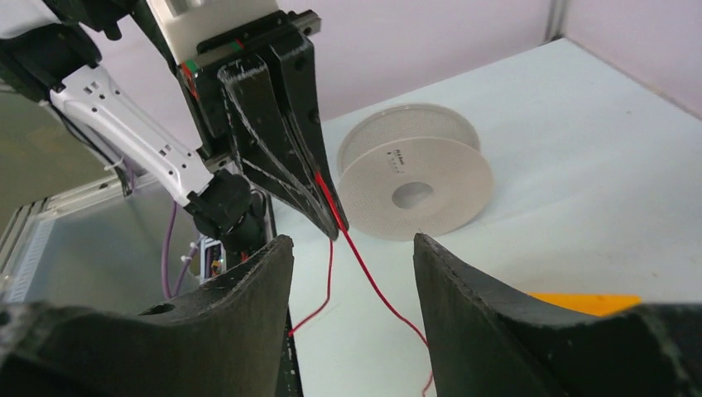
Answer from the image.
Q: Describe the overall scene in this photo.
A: Two dark gripper fingers reach in from the bottom over a white tabletop, while another robot arm with black jaws and white links holds a thin red string or wire. A whitish spool lies on its side on the table behind it. Part of a flat orange object shows at the right, and the left side of the background has a greenish surface and metal framing.
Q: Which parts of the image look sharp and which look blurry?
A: The black jaws and red strand near the middle are fairly sharp, while the gripper fingers blur toward the bottom corners and the background is soft.
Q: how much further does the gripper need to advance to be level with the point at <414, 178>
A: 208 millimeters
